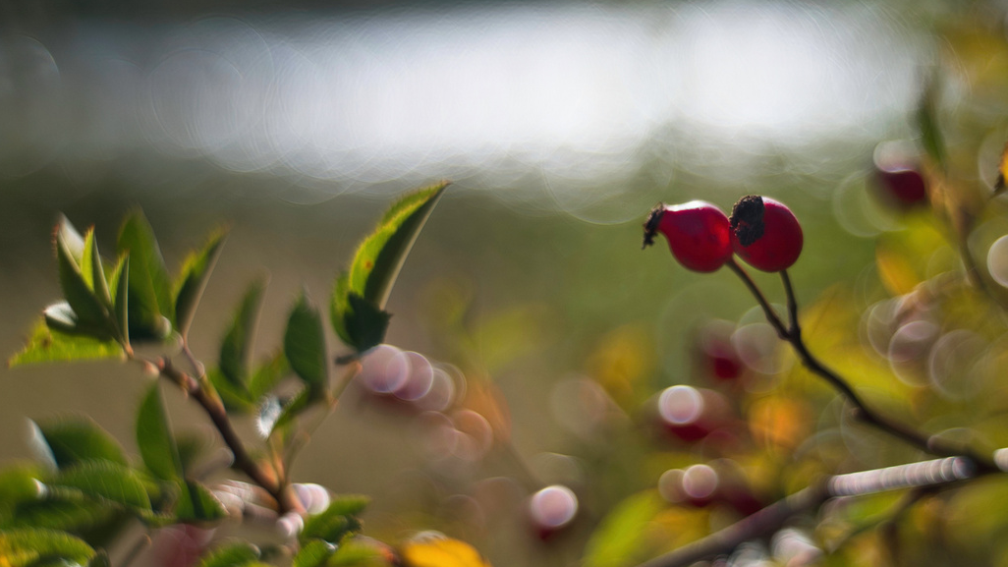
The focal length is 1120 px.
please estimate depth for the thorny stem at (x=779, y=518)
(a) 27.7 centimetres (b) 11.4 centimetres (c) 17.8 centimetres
a

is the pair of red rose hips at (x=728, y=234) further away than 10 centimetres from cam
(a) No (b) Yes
b

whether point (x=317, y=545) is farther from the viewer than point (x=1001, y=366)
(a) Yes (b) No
b

